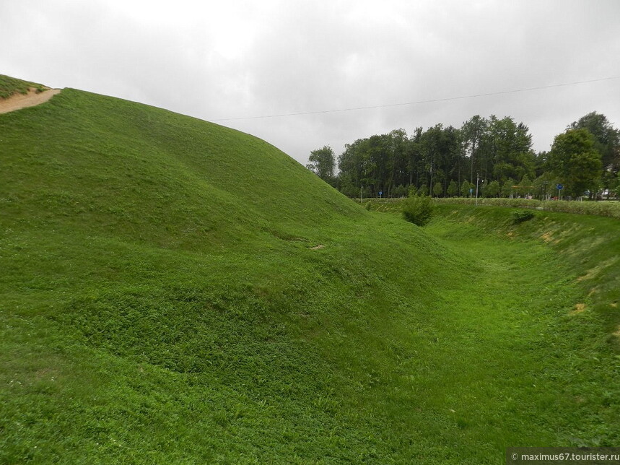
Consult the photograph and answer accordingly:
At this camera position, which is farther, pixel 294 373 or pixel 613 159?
pixel 613 159

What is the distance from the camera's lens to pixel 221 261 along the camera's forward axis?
13.3m

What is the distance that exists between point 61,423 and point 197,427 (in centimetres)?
232

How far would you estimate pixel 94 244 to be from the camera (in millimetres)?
11623

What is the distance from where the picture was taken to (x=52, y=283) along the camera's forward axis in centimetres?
897

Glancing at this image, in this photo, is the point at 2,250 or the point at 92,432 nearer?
the point at 92,432

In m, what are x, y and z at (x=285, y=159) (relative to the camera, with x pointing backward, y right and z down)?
(-36.99, -3.04, -8.94)

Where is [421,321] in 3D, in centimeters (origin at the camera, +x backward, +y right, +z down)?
(-1354, 503, 401)

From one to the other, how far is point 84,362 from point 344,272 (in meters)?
11.3

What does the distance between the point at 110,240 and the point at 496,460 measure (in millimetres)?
14351

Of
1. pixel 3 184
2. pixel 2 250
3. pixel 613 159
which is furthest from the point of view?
pixel 613 159

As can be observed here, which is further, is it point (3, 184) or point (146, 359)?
point (3, 184)

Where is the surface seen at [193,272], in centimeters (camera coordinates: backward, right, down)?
(-1163, -451, 155)

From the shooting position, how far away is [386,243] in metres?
21.7

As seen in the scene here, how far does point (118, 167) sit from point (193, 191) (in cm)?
433

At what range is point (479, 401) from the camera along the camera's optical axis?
8.57 m

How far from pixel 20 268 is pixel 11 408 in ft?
20.6

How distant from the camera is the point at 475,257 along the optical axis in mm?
25948

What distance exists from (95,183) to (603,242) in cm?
2877

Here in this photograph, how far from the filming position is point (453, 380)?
963 cm

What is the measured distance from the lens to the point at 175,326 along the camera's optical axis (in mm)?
8859

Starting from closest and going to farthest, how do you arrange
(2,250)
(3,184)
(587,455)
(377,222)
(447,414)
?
(587,455) → (447,414) → (2,250) → (3,184) → (377,222)

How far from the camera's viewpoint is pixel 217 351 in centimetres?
861
